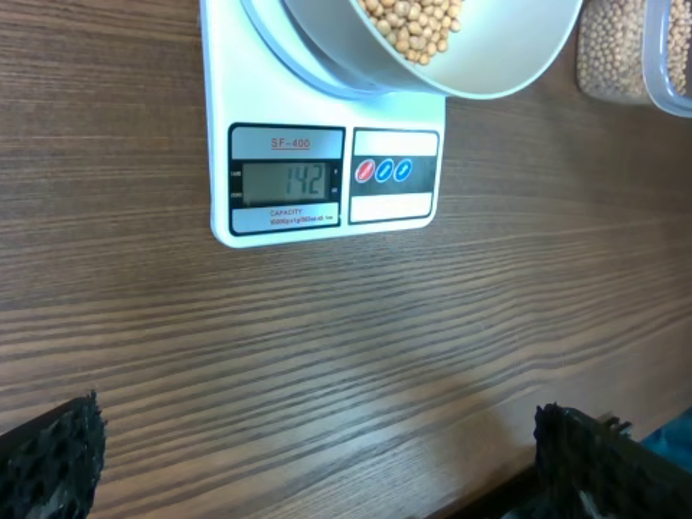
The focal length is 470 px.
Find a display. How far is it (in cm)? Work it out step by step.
Pixel: (280, 182)
Edge pixels: (285, 163), (285, 202)
Span in pixels = 202 - 163 = 39 px
Physical span ~ 2.0 cm
Depth = focal length * physical span / span in pixels = 470 * 2.0 / 39 = 24.1 cm
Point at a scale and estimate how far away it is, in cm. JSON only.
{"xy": [325, 143], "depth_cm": 25.1}
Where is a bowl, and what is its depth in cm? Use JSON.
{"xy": [508, 42], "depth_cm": 23.5}
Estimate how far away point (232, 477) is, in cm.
27.2
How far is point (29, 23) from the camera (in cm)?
19.1
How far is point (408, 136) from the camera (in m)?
0.282
